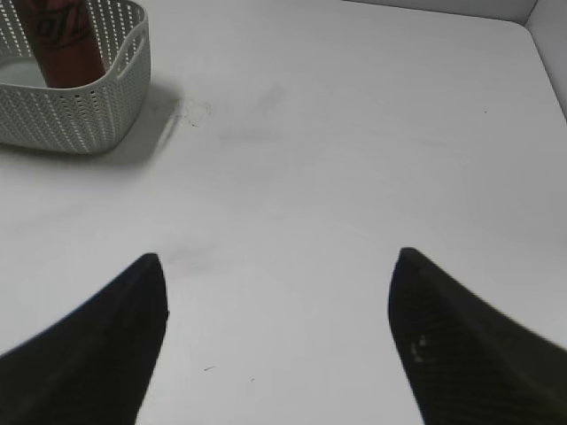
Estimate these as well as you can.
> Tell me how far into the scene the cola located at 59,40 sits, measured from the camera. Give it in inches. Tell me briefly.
It's about 14.0 inches away.
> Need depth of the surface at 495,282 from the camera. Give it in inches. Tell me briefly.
Roughly 14.0 inches.
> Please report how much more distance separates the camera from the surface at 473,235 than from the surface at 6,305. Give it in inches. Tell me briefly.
It's 2.4 inches deeper.
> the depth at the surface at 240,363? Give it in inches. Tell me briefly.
The surface at 240,363 sits about 12.1 inches away.
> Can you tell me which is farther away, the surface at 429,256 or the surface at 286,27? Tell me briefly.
It's the surface at 286,27.
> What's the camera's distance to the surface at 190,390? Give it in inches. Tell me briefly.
11.6 inches.
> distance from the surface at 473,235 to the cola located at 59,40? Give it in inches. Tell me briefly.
Roughly 15.1 inches.
